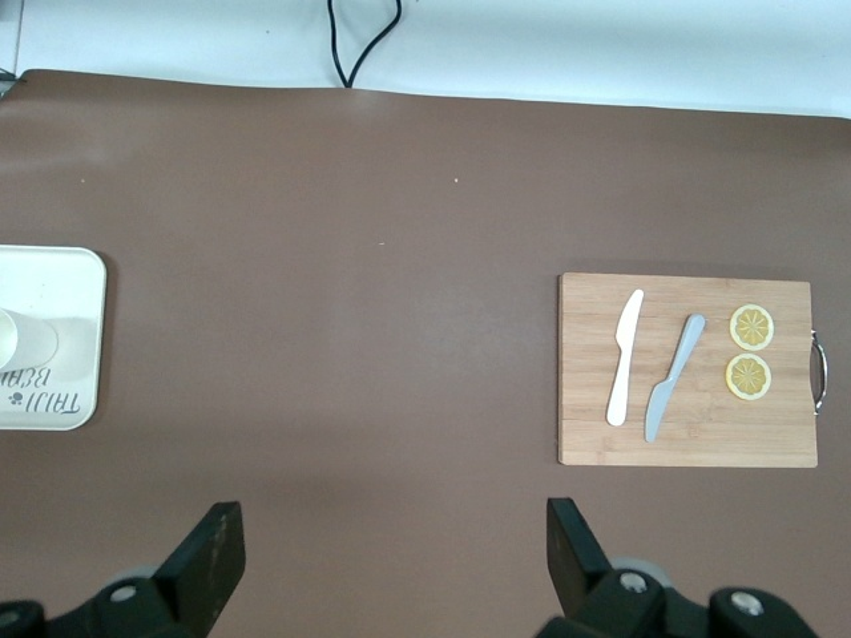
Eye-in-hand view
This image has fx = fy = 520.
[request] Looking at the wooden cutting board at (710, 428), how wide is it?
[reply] Approximately 12.8 inches.
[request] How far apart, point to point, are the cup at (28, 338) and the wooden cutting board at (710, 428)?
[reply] Approximately 33.0 inches.
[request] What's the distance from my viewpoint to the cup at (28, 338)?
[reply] Approximately 23.9 inches.
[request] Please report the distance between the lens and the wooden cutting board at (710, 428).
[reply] Approximately 25.3 inches.
